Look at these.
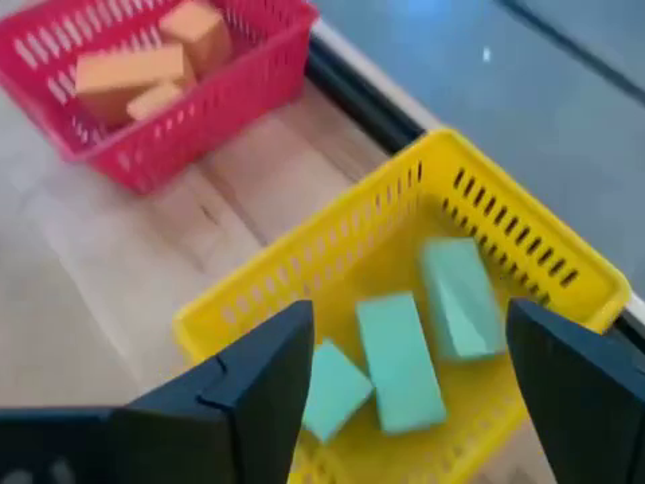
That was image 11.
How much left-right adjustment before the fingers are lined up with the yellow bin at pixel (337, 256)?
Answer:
left 29 mm
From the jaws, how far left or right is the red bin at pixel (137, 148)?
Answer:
left 136 mm
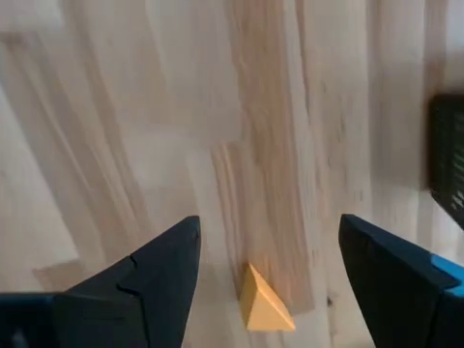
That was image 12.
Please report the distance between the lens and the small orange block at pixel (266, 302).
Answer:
about 231 mm
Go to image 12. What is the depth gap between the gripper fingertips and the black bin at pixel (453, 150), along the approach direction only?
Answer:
about 112 mm
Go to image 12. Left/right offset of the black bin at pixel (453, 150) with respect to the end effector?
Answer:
right 134 mm
